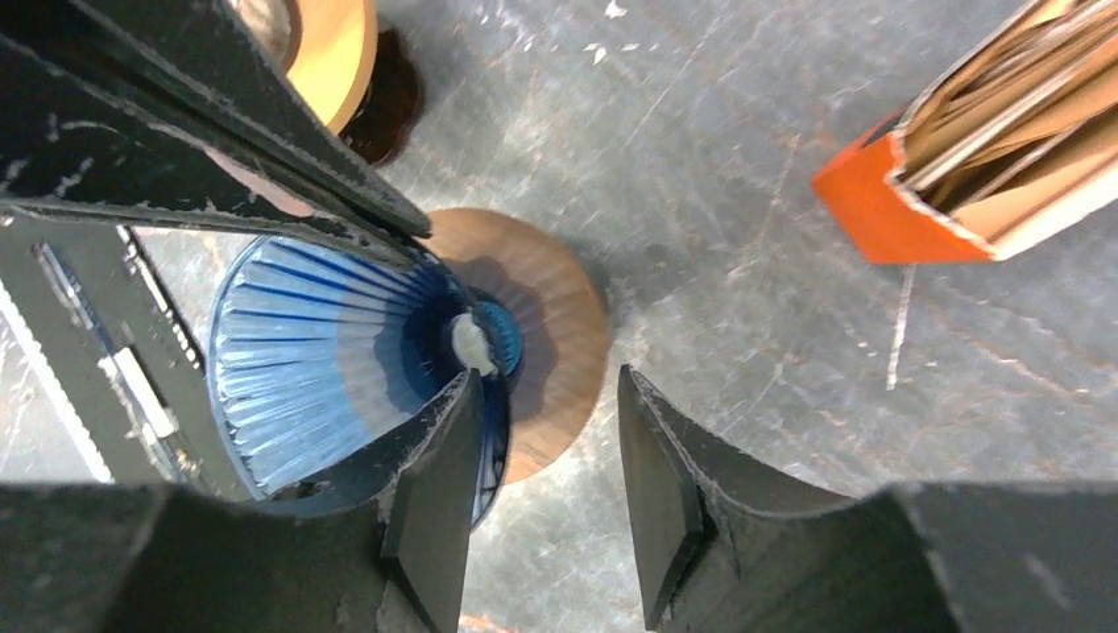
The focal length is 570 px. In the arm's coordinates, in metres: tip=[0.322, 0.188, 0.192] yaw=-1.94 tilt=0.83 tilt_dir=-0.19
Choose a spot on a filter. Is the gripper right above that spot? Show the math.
Filter: pixel (343, 335)
Going straight down, the gripper lands at: (577, 359)
Error right in the image ~ -0.079 m
Error up in the image ~ 0.008 m
Image right, in the arm's axes = (cos(yaw), sin(yaw)) = (cos(-1.94), sin(-1.94)) = (-0.361, -0.933)
Image up, in the arm's axes = (-sin(yaw), cos(yaw)) = (0.933, -0.361)
Move = error right * image right + error up * image up = -0.079 * (-0.361, -0.933) + 0.008 * (0.933, -0.361) = (0.036, 0.071) m
New position = tip + move = (0.322, 0.188) + (0.036, 0.071) = (0.358, 0.259) m
Length of the move = sqrt(0.036**2 + 0.071**2) = 0.080 m
Lined up (within 0.02 m)? 0.080 >= 0.02, so no
